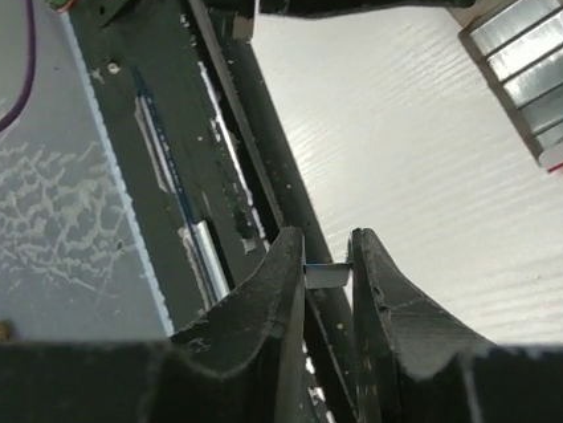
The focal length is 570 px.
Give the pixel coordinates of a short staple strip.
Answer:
(329, 276)

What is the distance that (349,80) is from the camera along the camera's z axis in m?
0.291

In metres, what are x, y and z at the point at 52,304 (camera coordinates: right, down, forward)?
(-0.202, 0.082, 0.537)

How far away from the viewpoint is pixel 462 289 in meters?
0.268

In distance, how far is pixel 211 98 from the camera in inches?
14.03

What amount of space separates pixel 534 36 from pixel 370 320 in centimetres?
17.1

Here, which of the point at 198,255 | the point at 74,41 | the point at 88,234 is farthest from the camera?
the point at 88,234

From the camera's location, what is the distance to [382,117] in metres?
0.281

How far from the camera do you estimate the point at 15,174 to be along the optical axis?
1.787 feet

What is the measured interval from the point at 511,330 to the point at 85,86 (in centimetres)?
35.1

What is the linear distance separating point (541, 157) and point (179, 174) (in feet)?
0.783

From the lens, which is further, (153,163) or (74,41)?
(74,41)

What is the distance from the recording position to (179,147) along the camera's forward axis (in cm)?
38.5

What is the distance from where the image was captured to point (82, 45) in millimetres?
438

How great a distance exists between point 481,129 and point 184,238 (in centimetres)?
21.6

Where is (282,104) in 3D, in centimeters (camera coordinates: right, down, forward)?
(0.1, -6.1, 32.3)

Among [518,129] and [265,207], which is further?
[265,207]

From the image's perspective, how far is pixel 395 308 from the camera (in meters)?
0.091
